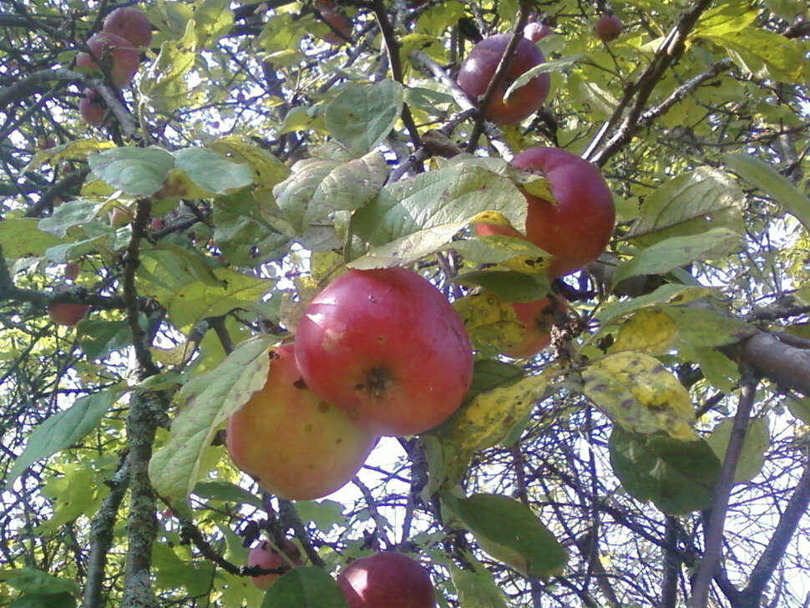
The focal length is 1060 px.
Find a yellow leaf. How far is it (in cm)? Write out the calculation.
Pixel: (640, 395)
Edge pixels: (589, 367), (696, 437)
Span in the image = √((696 - 589)² + (437 - 367)²) = 128 px
Real span ≈ 5.2 cm
Distance from the camera = focal length × real span / span in the image = 1060 × 5.2 / 128 = 43.1 cm
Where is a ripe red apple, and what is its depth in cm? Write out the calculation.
Pixel: (386, 350)
Edge pixels: (312, 301), (461, 400)
Span in the image = √((461 - 312)² + (400 - 301)²) = 179 px
Real span ≈ 7.7 cm
Distance from the camera = focal length × real span / span in the image = 1060 × 7.7 / 179 = 45.6 cm
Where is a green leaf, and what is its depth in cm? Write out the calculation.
Pixel: (437, 202)
Edge pixels: (351, 220), (515, 187)
Span in the image = √((515 - 351)² + (220 - 187)²) = 167 px
Real span ≈ 6.9 cm
Distance from the camera = focal length × real span / span in the image = 1060 × 6.9 / 167 = 43.8 cm
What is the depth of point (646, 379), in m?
0.43
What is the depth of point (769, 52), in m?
0.60
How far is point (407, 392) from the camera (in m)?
0.45
